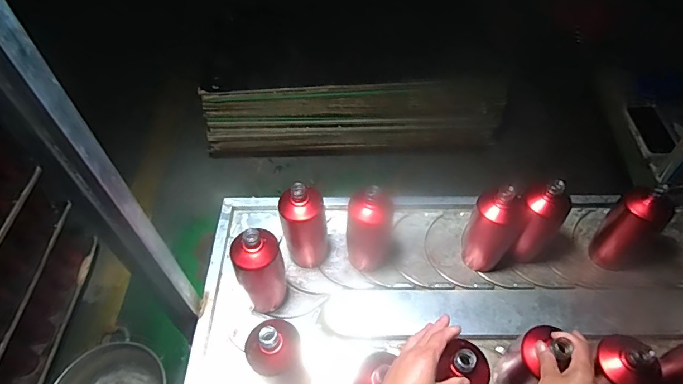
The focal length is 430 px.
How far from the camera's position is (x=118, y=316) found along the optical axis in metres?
1.535

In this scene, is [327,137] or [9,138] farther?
[327,137]

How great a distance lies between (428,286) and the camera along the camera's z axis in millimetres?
829

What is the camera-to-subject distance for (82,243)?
5.367 ft

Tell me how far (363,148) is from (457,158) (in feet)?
1.346

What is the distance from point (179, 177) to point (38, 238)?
0.663 metres

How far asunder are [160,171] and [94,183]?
141.8 centimetres

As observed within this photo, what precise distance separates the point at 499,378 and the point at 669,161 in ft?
2.155

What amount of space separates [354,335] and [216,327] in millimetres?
252

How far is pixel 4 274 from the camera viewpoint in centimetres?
122.2

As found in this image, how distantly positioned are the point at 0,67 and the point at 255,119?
4.694 ft

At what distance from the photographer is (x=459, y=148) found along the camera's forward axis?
183.9cm

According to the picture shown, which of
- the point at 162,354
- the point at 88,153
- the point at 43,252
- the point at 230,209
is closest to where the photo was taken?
the point at 88,153

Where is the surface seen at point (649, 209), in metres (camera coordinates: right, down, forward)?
(0.524, 0.029, 0.731)

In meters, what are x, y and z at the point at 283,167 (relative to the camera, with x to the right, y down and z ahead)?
(-0.274, -0.118, 2.041)

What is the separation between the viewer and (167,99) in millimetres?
1733

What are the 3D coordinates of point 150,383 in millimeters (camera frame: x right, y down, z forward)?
(-573, 575, 1290)

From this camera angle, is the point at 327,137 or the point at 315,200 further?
the point at 327,137

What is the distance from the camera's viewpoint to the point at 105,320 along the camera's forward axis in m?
1.520

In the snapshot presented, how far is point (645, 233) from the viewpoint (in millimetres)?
769

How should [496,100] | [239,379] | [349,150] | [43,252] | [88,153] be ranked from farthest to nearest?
[349,150], [496,100], [43,252], [239,379], [88,153]

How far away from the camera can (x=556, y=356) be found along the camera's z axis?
21.56 inches

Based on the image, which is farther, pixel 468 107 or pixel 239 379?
pixel 468 107
